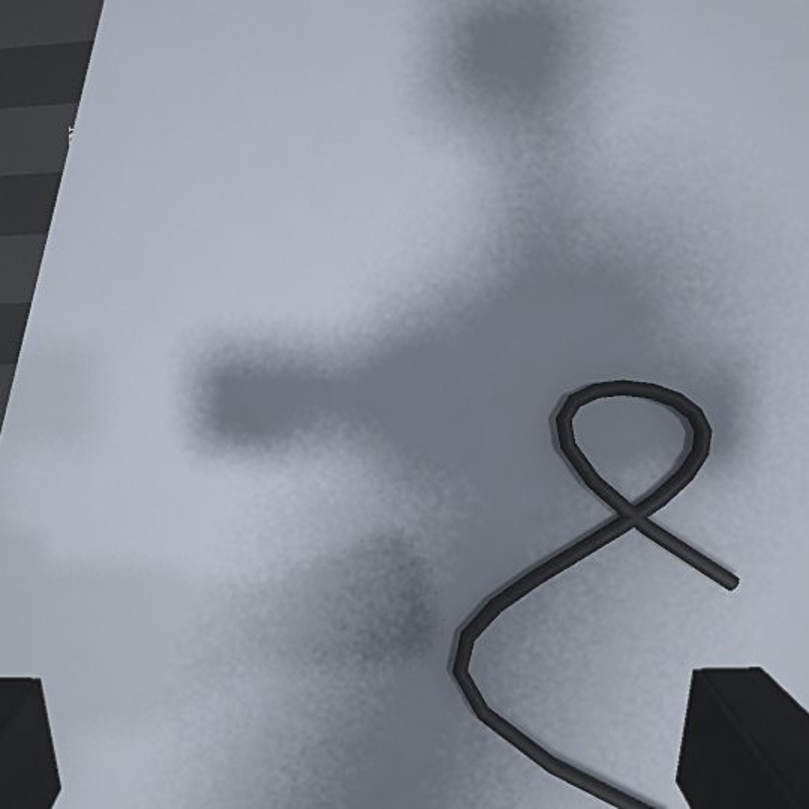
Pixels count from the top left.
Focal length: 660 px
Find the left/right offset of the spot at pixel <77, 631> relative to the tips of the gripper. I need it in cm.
About 9.3 cm left, I think.

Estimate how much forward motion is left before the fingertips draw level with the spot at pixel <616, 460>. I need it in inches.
The spot at pixel <616, 460>: 3.9 in.

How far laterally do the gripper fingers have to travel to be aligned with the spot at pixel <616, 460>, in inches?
Estimate: 2.9 in right.

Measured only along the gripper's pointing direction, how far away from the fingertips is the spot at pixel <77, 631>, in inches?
4.0 in ahead.

